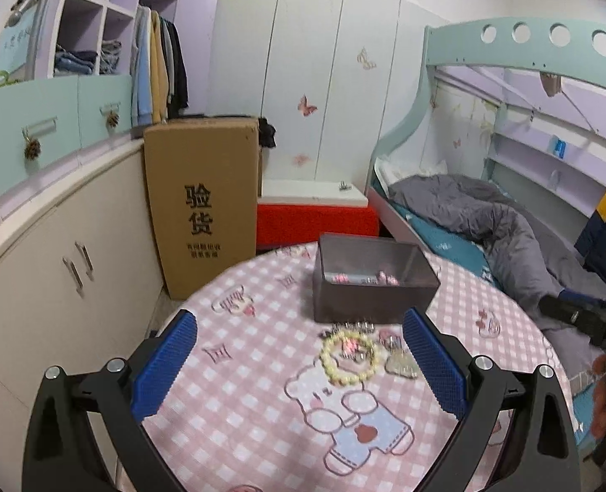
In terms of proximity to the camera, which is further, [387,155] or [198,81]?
[387,155]

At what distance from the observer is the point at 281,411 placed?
0.654 feet

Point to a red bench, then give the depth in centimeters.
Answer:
(315, 222), 147.6 centimeters

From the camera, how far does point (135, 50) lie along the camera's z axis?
654mm

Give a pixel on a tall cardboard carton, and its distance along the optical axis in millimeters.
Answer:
(204, 205), 953 millimeters

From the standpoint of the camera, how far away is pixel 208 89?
49.78 inches

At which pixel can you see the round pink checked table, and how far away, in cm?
[256,402], 20.4 cm

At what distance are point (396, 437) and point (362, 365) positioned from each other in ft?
0.299

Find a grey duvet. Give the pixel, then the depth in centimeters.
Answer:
[487, 226], 104.0 centimeters

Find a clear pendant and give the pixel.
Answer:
[401,363]

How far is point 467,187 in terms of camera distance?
4.624 ft

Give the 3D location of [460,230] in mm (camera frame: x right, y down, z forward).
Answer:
(803, -76, 1148)

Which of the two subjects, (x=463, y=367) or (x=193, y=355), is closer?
(x=463, y=367)

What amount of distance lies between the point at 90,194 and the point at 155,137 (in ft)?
1.168

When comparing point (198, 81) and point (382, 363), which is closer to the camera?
point (382, 363)

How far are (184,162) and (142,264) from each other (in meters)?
0.442

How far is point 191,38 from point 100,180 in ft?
3.478

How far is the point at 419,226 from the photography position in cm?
121.9

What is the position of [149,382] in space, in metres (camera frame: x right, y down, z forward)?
(-0.049, 0.044, 0.064)

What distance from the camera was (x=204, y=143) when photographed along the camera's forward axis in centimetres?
81.5

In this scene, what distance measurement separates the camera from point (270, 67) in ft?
4.145

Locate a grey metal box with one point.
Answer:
(372, 279)

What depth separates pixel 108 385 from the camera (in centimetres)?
5.1
